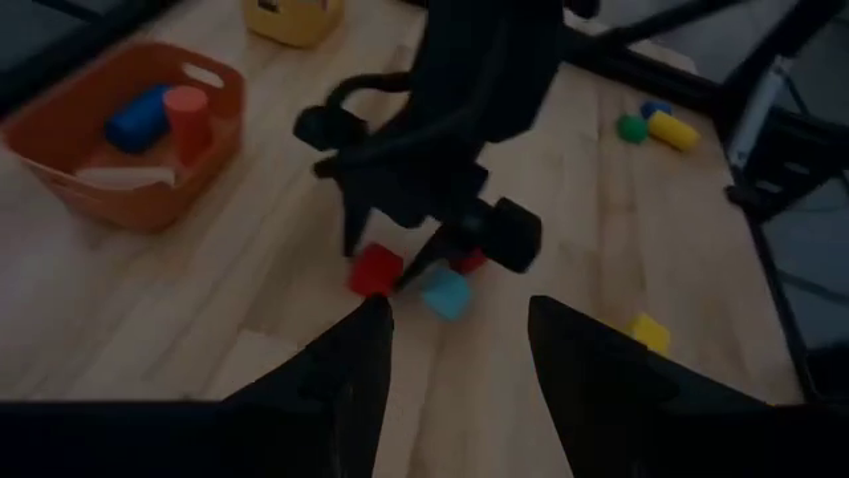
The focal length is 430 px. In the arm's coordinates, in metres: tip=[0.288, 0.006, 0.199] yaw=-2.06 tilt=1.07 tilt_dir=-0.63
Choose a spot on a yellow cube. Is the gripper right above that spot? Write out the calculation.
Yellow cube: pixel (650, 332)
Going straight down, the gripper lands: below the image
Offset right in the image ~ 0.216 m
Offset up in the image ~ 0.112 m
Image right, in the arm's axes = (cos(yaw), sin(yaw)) = (cos(-2.06), sin(-2.06)) = (-0.470, -0.883)
Image up, in the arm's axes = (-sin(yaw), cos(yaw)) = (0.883, -0.470)
Move = offset right * image right + offset up * image up = 0.216 * (-0.470, -0.883) + 0.112 * (0.883, -0.470) = (-0.003, -0.243) m
Goal = tip + move = (0.288, 0.006) + (-0.003, -0.243) = (0.285, -0.237) m
Distance to move = sqrt((-0.003)**2 + (-0.243)**2) = 0.243 m
Lined up (within 0.02 m)? 0.243 >= 0.02, so no
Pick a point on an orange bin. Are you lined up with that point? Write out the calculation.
Orange bin: pixel (55, 130)
Going straight down, the gripper lands: below the image
Offset right in the image ~ -0.249 m
Offset up in the image ~ 0.203 m
Image right, in the arm's axes = (cos(yaw), sin(yaw)) = (cos(-2.06), sin(-2.06)) = (-0.470, -0.883)
Image up, in the arm's axes = (-sin(yaw), cos(yaw)) = (0.883, -0.470)
Move = offset right * image right + offset up * image up = -0.249 * (-0.470, -0.883) + 0.203 * (0.883, -0.470) = (0.296, 0.124) m
Goal = tip + move = (0.288, 0.006) + (0.296, 0.124) = (0.584, 0.130) m
Distance to move = sqrt(0.296**2 + 0.124**2) = 0.321 m
Lined up (within 0.02 m)? 0.321 >= 0.02, so no
